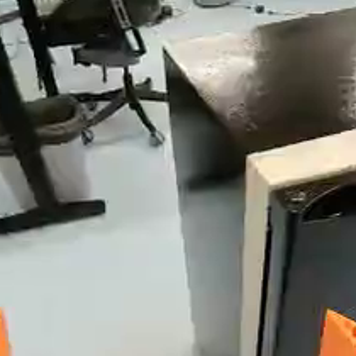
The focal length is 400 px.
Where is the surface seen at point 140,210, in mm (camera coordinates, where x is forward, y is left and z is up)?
(1539, 145, -132)

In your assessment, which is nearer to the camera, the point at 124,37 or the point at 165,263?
the point at 165,263

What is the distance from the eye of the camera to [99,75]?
106.05 inches

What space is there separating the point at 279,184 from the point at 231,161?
0.307ft

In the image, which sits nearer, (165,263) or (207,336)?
(207,336)

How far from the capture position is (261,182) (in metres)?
0.34

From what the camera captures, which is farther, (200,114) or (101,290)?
(101,290)

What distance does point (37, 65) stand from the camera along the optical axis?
225.9cm

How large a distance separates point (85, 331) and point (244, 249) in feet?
2.78

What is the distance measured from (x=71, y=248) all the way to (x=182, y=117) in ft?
3.16

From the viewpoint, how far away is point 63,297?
1225 mm

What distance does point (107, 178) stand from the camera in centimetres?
173.5

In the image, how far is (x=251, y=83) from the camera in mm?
486

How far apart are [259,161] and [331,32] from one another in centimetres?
33.2

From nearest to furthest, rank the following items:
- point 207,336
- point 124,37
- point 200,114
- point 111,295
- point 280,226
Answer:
1. point 280,226
2. point 200,114
3. point 207,336
4. point 111,295
5. point 124,37

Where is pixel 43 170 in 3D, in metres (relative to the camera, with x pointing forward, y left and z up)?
(1.375, 0.457, 0.021)

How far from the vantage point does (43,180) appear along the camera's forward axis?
139.0cm

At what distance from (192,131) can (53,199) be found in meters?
1.04

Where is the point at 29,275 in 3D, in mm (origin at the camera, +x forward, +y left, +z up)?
(1315, 498, -330)

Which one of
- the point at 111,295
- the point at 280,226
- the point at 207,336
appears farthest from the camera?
the point at 111,295

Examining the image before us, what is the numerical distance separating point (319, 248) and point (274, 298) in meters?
0.08

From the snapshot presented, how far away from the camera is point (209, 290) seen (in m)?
0.67

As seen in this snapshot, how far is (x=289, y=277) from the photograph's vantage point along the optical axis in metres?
0.34
